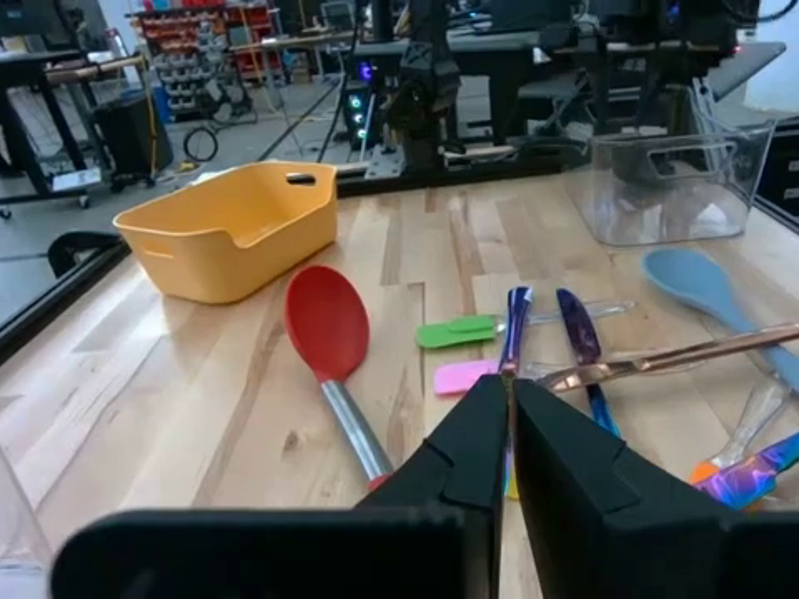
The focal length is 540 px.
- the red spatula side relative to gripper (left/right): Left
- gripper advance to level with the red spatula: 23.2 centimetres
